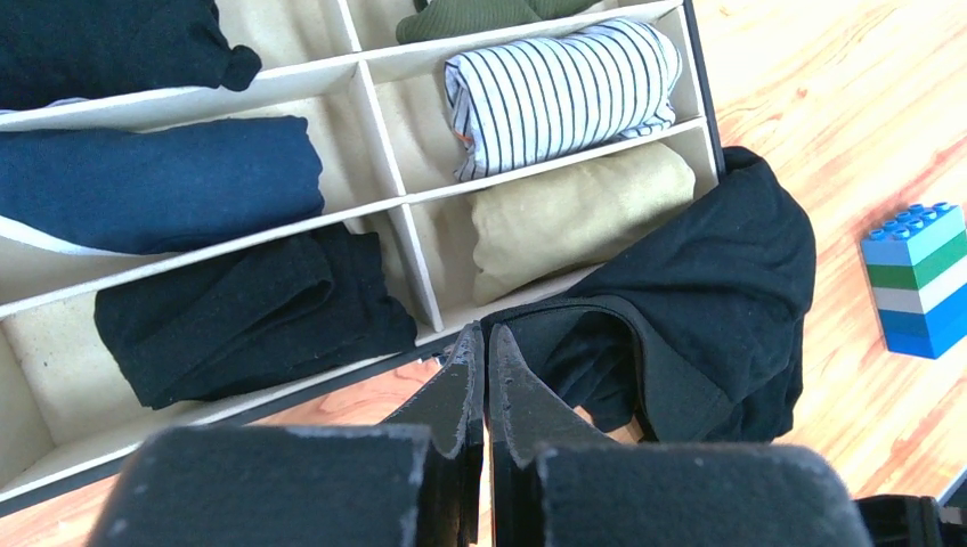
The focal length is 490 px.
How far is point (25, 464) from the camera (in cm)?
17.9
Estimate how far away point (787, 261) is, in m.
0.27
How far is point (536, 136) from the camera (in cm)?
21.4
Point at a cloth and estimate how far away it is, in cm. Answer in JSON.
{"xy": [549, 96], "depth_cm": 20.9}
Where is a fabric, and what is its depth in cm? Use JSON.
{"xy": [559, 219], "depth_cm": 22.9}
